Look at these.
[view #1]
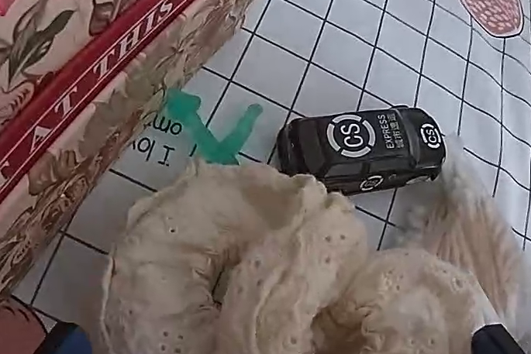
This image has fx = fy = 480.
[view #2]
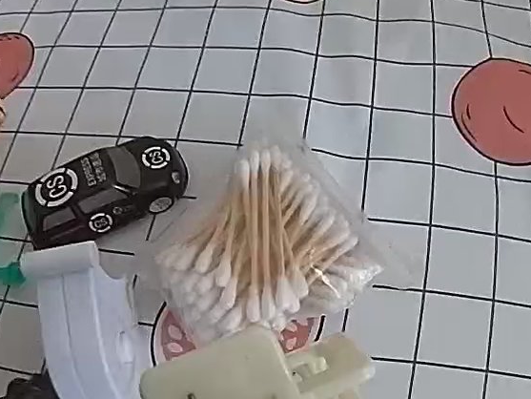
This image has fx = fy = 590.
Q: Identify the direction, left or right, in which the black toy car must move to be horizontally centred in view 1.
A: Left
